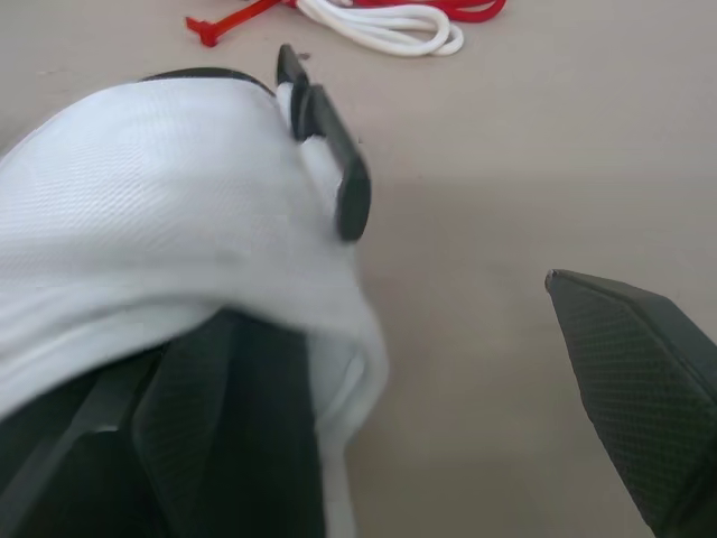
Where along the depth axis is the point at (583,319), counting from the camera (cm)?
About 8.4 cm
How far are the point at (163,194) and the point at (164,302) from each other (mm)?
About 17 mm
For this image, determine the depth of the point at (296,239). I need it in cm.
About 8.0 cm
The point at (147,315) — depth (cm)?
About 6.6 cm
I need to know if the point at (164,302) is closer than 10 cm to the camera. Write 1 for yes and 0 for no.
1
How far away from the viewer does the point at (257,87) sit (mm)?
About 108 mm
